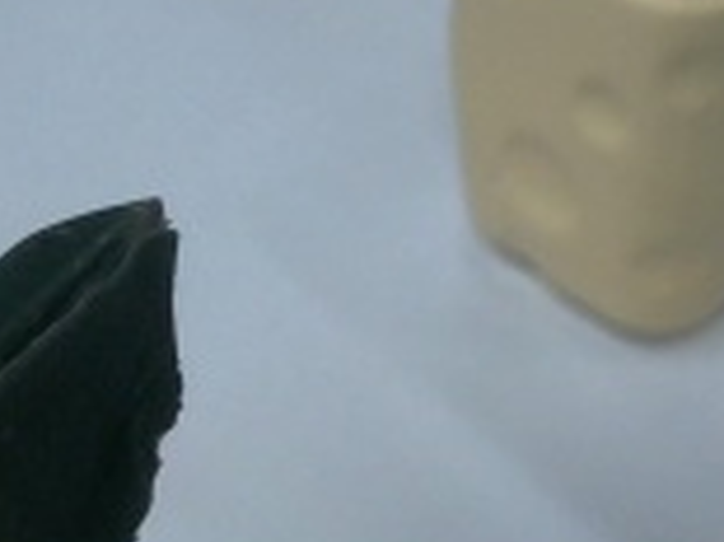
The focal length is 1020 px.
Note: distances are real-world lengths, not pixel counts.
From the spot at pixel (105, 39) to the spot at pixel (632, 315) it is 0.238m.
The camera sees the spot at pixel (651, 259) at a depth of 0.238m.
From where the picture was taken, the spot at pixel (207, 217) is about 0.322m away.
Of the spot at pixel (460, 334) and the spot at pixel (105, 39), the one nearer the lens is the spot at pixel (460, 334).
